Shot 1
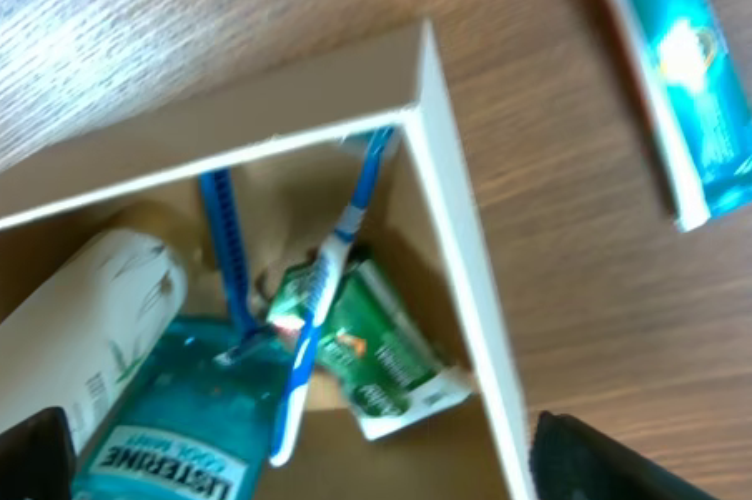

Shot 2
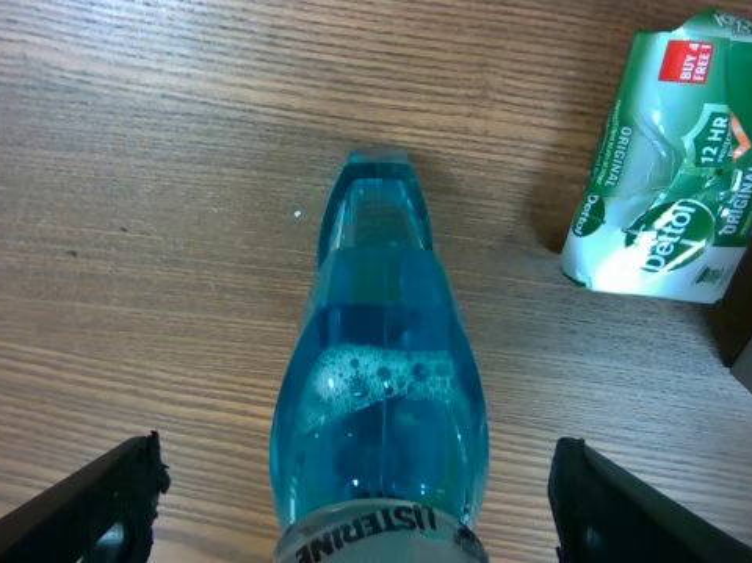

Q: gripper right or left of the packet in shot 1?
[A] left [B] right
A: A
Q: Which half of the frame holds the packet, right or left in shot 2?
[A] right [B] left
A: A
